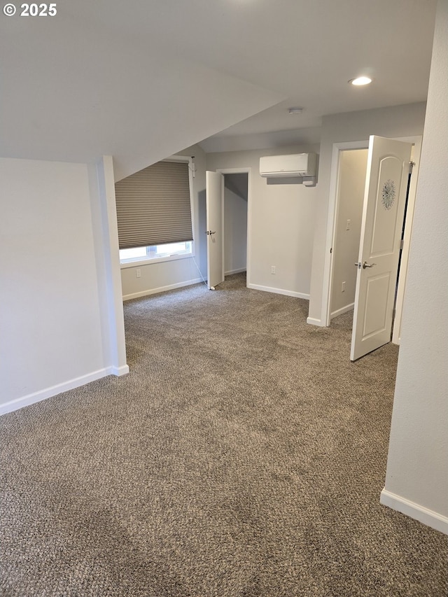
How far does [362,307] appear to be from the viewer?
139 inches

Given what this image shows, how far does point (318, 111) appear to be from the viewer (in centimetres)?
383

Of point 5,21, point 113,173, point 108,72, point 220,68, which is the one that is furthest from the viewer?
point 113,173

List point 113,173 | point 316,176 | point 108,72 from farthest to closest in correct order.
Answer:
point 316,176, point 113,173, point 108,72

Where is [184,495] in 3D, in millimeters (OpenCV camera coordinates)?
(-209, 1042, 2018)

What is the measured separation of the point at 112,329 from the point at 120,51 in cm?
207

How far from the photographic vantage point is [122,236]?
5.46 metres

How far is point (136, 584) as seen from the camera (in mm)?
1552

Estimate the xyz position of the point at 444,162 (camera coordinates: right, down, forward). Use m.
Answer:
(0.88, -0.54, 1.53)

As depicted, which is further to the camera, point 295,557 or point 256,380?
point 256,380

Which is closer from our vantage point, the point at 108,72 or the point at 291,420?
the point at 108,72

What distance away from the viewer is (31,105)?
212 cm

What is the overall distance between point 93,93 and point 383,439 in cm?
278

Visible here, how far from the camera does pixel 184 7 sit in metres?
1.70

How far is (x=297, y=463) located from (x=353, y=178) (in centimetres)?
347

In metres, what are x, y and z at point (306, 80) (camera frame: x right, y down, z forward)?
(0.60, -1.59, 2.78)

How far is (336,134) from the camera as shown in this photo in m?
4.03

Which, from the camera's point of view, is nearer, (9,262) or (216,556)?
(216,556)

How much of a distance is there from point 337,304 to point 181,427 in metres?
2.97

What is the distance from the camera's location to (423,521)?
1836 millimetres

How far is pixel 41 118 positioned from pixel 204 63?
1.07 m

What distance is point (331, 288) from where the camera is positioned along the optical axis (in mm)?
4500

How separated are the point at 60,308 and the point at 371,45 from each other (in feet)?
8.98
